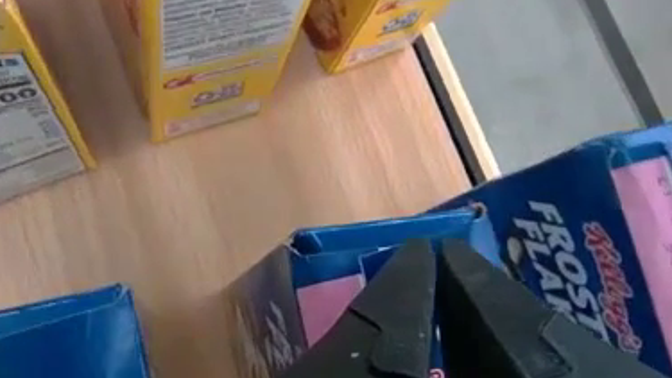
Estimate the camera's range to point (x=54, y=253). 20.6 cm.
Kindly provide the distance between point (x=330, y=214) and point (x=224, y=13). 10.9 cm.
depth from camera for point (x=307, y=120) 24.0 cm.
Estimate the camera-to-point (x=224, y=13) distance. 14.2 cm.
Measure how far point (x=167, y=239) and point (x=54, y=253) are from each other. 3.6 cm.
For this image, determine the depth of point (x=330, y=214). 23.4 cm.
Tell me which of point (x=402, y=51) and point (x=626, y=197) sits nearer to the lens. Point (x=626, y=197).
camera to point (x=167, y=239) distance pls 21.6 cm.
